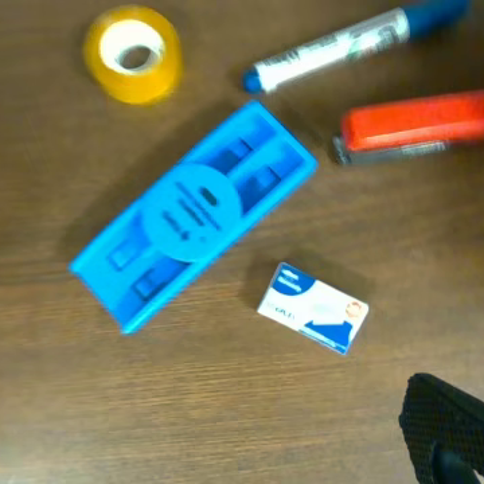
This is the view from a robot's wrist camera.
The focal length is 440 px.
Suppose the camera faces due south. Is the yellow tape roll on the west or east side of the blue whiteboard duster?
east
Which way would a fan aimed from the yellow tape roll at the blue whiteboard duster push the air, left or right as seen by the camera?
right
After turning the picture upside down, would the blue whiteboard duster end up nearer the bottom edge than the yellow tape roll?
no
